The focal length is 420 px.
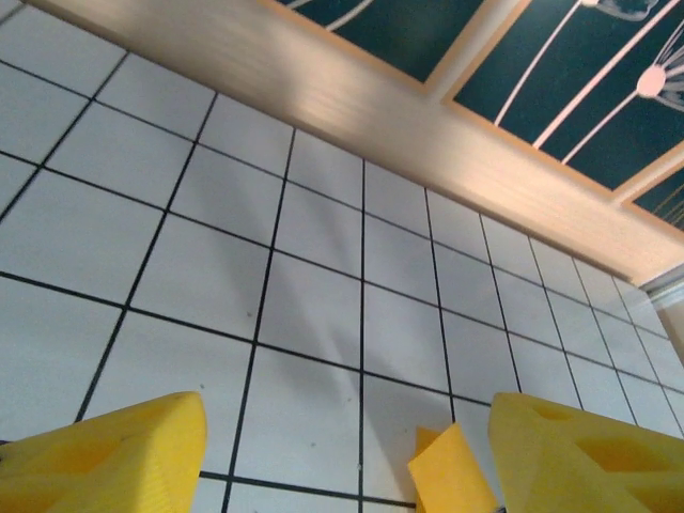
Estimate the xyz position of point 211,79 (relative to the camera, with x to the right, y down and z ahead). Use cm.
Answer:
(-15.5, -21.5, 50.4)

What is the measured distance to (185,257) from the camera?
1.159 feet

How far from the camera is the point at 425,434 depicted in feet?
1.21

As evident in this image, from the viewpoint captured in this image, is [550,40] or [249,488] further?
[550,40]

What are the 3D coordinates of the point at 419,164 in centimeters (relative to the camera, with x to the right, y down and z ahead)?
(11.2, -13.3, 59.5)

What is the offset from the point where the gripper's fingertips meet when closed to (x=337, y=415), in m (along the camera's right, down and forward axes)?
(-0.004, 0.091, 0.246)

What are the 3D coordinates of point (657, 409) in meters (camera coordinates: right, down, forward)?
(0.430, 0.204, 0.566)

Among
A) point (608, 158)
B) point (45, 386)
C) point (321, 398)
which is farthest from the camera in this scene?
point (608, 158)

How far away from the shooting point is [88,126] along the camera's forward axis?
14.93 inches

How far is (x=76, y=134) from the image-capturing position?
0.37 m

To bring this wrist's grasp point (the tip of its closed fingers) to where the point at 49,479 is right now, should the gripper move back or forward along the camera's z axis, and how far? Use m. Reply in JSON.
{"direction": "back", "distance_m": 0.034}

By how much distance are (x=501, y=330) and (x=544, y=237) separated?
0.28 metres

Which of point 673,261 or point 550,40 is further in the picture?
point 673,261

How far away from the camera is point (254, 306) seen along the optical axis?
0.36 meters

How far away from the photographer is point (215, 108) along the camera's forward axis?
18.69 inches

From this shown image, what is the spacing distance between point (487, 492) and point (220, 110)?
0.46 m

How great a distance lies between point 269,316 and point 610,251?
650mm

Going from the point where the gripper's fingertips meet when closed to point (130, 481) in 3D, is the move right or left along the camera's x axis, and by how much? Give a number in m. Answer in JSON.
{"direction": "left", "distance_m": 0.033}

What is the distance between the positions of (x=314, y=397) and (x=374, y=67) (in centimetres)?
37.5

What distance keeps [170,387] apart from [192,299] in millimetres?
72

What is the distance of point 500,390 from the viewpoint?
1.457 ft

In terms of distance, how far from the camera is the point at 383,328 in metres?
0.41

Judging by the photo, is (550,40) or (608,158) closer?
(550,40)

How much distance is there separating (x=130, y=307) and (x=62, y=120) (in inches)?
7.61

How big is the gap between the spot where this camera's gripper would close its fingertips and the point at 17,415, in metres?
0.25

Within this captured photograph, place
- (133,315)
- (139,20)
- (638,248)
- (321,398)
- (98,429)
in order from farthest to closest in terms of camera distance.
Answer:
(638,248), (139,20), (321,398), (133,315), (98,429)

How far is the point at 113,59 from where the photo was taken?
1.452 feet
